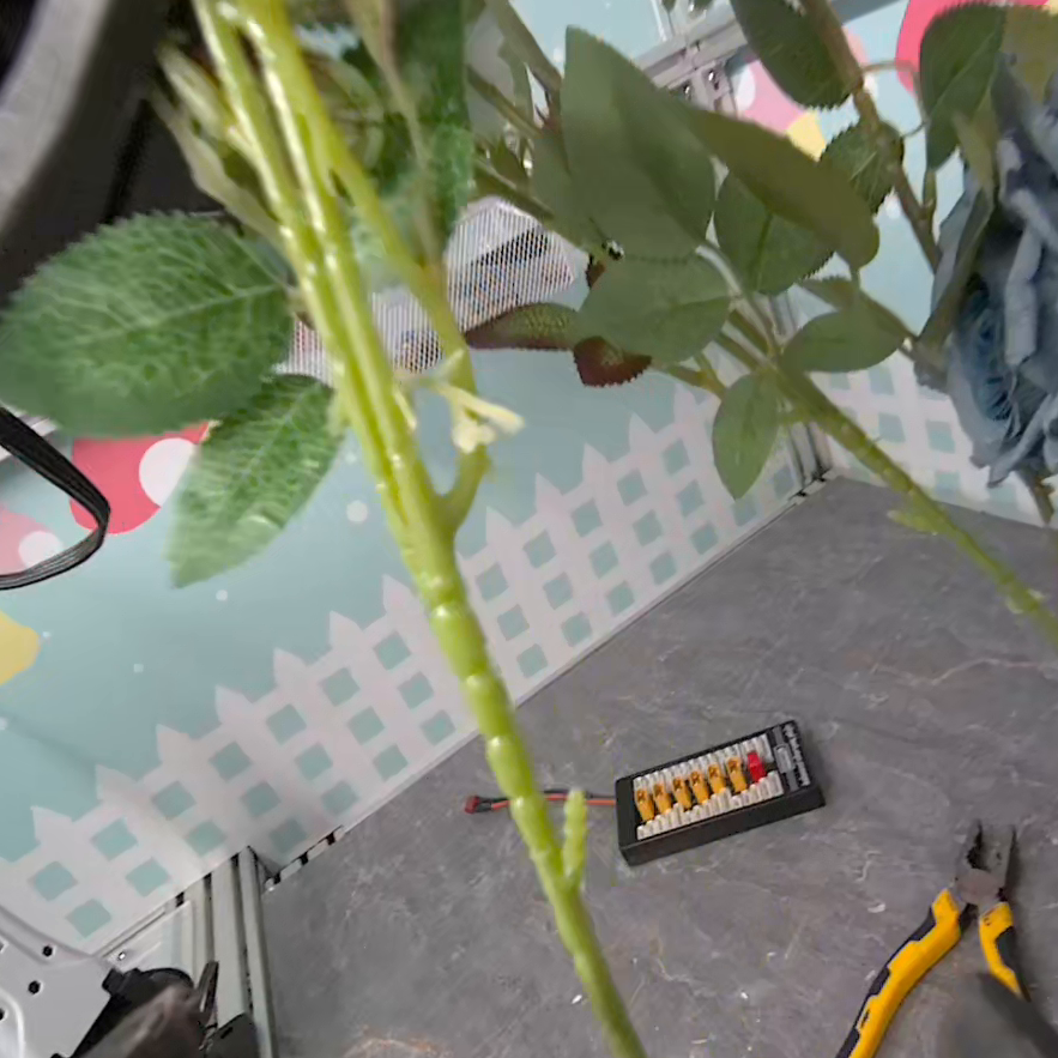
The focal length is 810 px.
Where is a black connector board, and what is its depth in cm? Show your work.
Position in the image: (736, 785)
Edge pixels: (617, 826), (809, 762)
Apparent size = sqrt((809 - 617)^2 + (826 - 762)^2) = 202 px
Real size: about 14.3 cm
Depth = focal length * real size / apparent size = 810 * 14.3 / 202 = 57.3 cm
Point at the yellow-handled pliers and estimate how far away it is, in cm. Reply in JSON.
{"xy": [968, 905], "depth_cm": 43.4}
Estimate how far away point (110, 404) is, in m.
0.113
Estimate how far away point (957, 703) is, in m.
0.563
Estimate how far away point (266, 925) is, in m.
0.704
